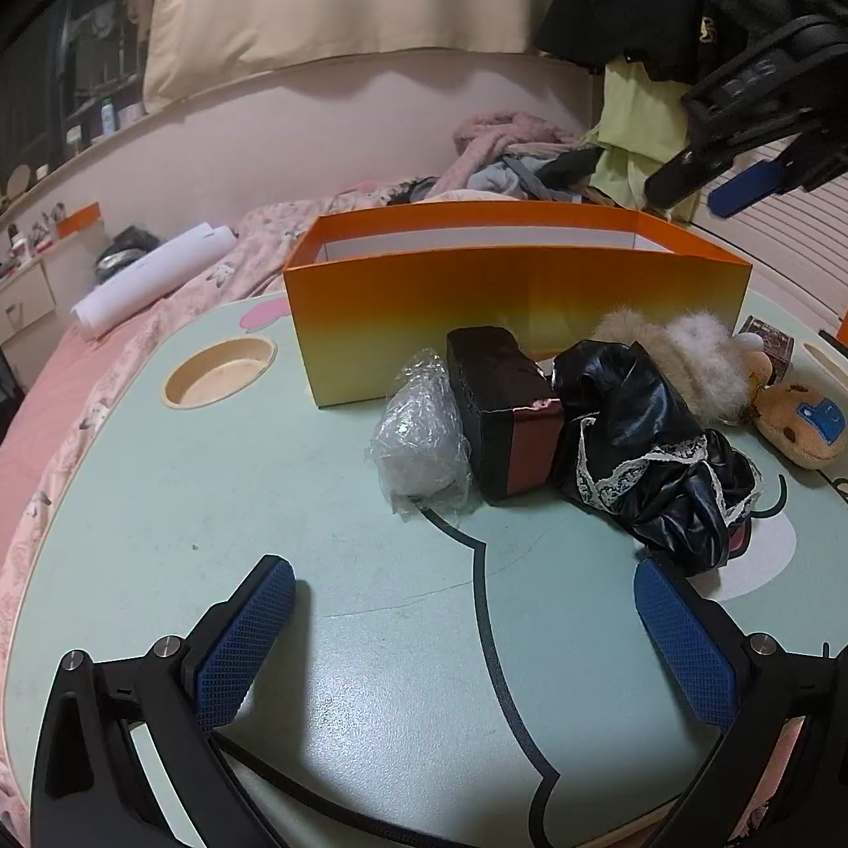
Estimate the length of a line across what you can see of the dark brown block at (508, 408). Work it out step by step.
Actual size ≈ 6.5 cm
Edges: (488, 326), (530, 492)
Apparent size = √((530 - 488)² + (492 - 326)²) = 171 px
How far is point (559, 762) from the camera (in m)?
0.076
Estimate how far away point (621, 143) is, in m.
0.839
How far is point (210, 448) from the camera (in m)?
0.162
